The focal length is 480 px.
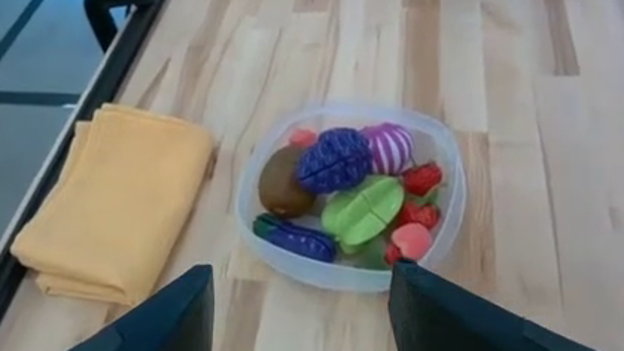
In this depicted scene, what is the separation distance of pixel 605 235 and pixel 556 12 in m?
0.286

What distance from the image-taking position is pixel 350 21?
595mm

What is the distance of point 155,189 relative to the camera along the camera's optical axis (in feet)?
1.410

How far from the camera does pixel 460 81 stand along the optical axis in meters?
0.520

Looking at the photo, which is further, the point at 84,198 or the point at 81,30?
the point at 81,30

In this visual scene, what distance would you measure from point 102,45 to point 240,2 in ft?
0.672

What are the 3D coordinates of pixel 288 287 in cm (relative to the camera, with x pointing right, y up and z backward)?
(-2.0, -9.2, -39.1)

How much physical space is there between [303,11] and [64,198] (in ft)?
1.212

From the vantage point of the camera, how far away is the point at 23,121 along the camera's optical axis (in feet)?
5.756

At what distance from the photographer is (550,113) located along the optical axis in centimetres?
48.5

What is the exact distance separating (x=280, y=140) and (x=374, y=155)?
0.119 meters

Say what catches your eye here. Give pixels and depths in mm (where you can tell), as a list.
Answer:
- clear tupperware (438, 243)
- folded orange cloth (118, 203): 418 mm

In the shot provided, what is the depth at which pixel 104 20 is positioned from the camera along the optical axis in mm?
631

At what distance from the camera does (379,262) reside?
0.376m

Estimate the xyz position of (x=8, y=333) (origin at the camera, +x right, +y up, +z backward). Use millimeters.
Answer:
(-258, -135, -375)

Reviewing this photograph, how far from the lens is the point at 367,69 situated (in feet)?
1.776

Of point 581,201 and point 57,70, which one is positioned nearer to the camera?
point 581,201

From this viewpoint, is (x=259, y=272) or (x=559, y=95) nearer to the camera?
(x=259, y=272)
